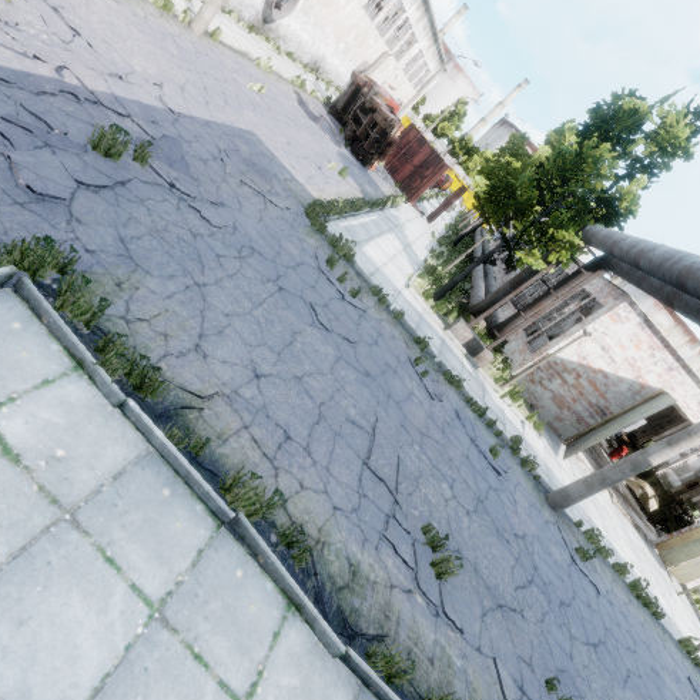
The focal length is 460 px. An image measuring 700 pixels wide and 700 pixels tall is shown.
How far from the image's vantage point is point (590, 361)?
17508 mm

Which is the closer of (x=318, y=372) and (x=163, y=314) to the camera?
(x=163, y=314)

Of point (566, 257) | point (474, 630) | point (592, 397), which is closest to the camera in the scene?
point (474, 630)

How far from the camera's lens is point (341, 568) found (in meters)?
5.15

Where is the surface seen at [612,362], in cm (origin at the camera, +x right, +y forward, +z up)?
(954, 1733, -45)

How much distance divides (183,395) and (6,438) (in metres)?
1.74

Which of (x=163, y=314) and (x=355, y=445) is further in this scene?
(x=355, y=445)

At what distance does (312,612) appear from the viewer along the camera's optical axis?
432 cm

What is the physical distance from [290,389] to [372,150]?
21.3m

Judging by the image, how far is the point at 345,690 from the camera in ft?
14.0

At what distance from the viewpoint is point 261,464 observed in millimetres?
5196

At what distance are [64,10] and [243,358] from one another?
818cm

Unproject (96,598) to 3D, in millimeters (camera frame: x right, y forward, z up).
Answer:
(-1801, 3142, -1753)

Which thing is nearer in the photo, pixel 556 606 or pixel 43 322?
pixel 43 322

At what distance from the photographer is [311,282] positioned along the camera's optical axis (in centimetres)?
953

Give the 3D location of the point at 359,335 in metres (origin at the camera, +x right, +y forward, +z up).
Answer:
(0.18, 9.51, 0.30)

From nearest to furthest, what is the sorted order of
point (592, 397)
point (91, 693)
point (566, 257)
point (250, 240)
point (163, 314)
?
point (91, 693), point (163, 314), point (250, 240), point (566, 257), point (592, 397)

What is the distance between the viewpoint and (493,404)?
1440cm

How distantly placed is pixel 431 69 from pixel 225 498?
63763 mm

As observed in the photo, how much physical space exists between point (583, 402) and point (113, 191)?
17529 millimetres

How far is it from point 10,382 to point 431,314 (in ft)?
42.9

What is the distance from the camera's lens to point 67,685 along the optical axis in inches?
108

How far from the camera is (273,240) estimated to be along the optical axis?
9.38m
